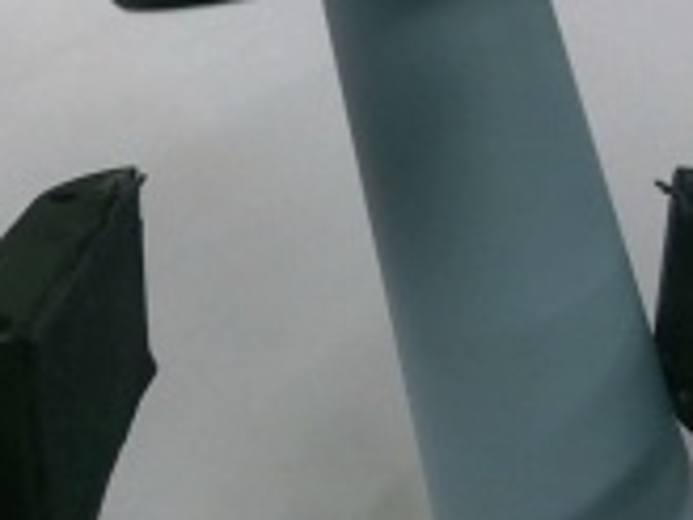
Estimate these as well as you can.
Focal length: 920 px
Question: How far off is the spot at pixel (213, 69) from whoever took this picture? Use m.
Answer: I'd say 0.27 m.

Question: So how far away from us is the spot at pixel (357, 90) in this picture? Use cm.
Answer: It's about 9 cm away.

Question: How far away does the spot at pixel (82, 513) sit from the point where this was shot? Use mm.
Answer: The depth is 101 mm.

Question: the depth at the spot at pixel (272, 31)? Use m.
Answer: 0.29 m, roughly.

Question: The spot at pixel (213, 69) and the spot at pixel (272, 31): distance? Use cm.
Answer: roughly 3 cm

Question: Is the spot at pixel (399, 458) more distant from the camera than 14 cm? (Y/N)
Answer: Y.

